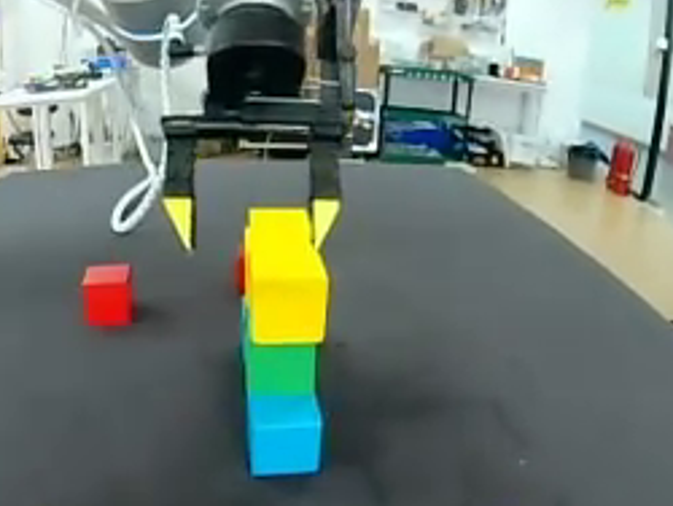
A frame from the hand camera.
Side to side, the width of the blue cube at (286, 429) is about 0.031 m.
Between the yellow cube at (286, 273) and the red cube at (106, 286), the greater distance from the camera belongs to the red cube.
